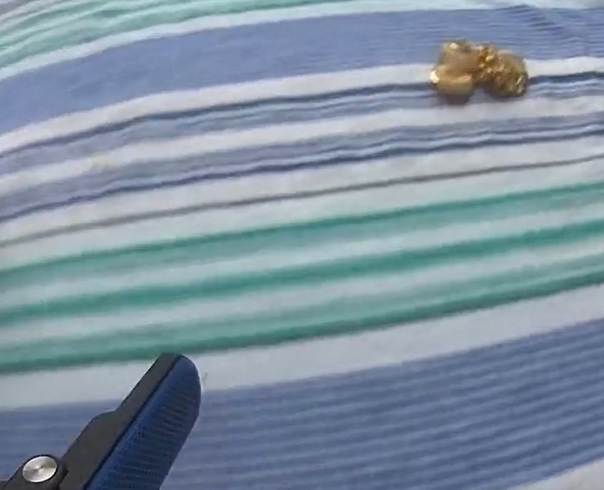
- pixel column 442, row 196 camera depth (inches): 8
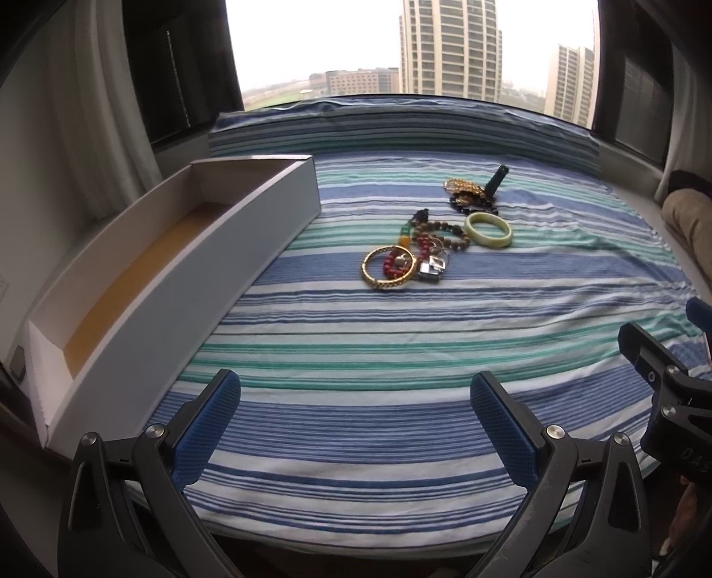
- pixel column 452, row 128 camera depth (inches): 23
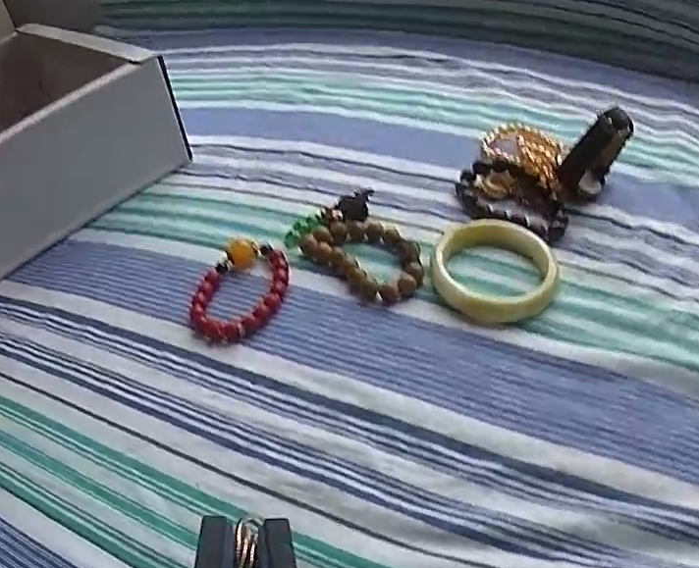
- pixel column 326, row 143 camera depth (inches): 19
